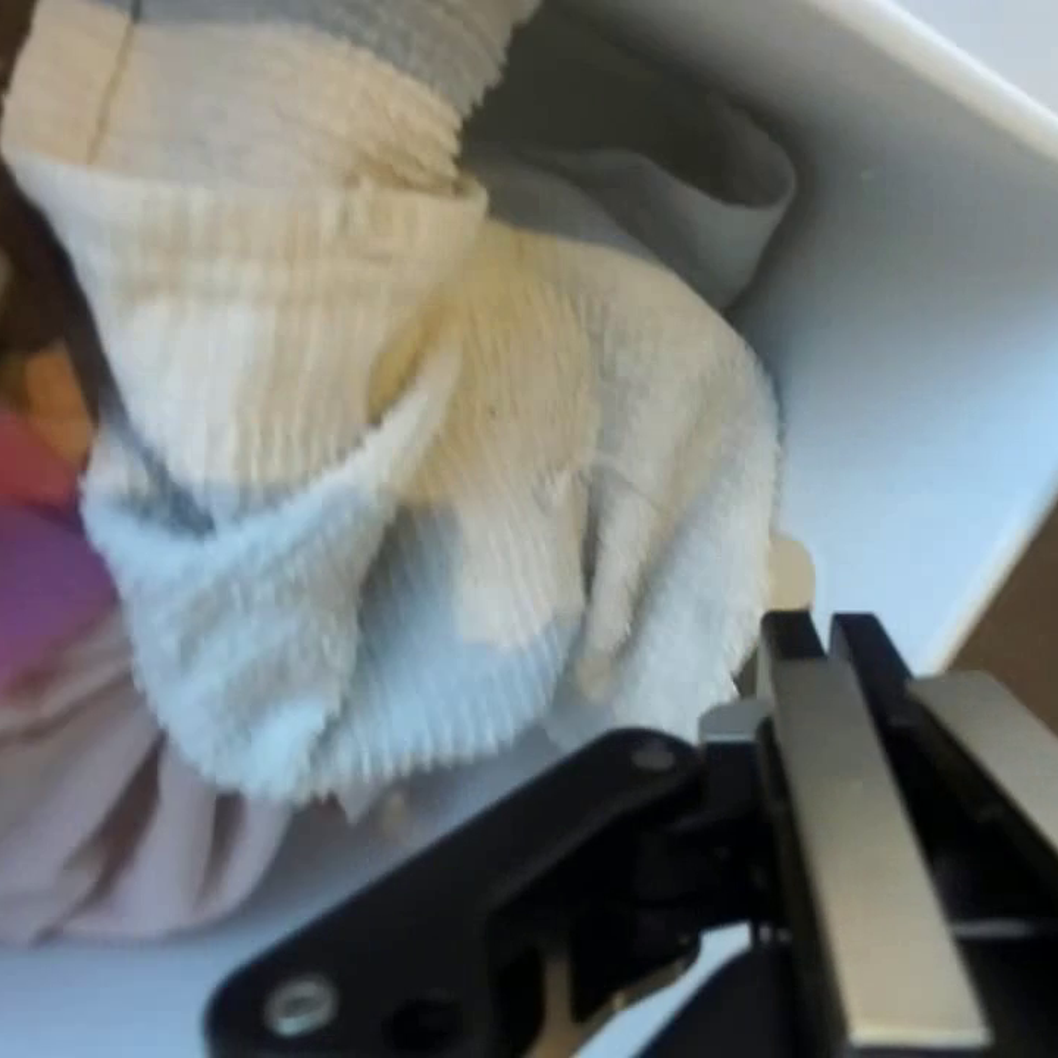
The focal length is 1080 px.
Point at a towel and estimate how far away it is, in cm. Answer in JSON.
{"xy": [434, 472], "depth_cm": 23.3}
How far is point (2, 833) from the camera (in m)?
0.272
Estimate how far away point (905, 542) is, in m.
0.236
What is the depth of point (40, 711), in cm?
25.1
